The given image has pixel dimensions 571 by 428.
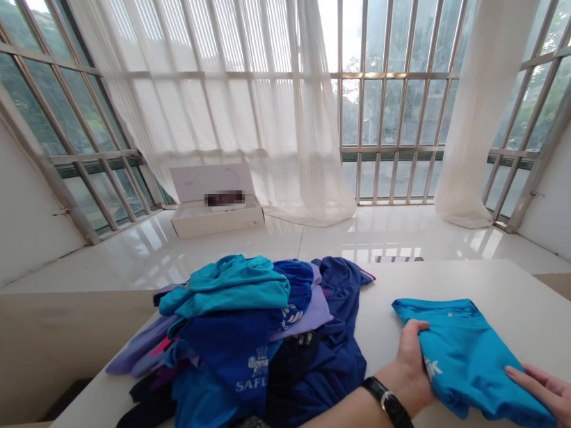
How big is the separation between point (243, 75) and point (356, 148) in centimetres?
64.4

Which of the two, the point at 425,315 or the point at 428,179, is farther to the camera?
the point at 428,179

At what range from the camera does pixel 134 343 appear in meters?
0.476

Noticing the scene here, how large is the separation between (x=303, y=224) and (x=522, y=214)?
0.961 m

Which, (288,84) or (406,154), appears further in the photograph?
(406,154)

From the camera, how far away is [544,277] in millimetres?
599

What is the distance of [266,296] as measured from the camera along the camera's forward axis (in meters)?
0.388

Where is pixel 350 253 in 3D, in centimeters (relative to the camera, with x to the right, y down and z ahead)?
(44.7, 35.3, 145.4)

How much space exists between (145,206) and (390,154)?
138.9cm

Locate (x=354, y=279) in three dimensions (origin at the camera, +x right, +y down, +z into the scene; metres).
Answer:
(0.172, 0.213, 0.527)

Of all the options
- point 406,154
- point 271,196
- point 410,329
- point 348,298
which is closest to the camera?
point 410,329

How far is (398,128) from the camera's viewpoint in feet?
3.111

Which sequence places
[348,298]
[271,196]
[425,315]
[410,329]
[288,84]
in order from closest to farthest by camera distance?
[410,329] → [425,315] → [348,298] → [288,84] → [271,196]

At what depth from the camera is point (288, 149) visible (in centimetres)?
102.6

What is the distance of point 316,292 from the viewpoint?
0.481 metres

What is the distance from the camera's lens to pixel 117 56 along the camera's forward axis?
36.75 inches

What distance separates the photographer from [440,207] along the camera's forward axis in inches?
36.28

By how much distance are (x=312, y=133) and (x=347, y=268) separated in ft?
2.608

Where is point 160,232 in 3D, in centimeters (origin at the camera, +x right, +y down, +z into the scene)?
(-75.5, 14.3, 160.5)

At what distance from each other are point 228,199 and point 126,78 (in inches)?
29.45

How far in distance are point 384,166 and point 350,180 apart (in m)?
0.211

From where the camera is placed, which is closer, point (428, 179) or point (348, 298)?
point (348, 298)

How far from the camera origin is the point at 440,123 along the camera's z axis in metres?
0.871
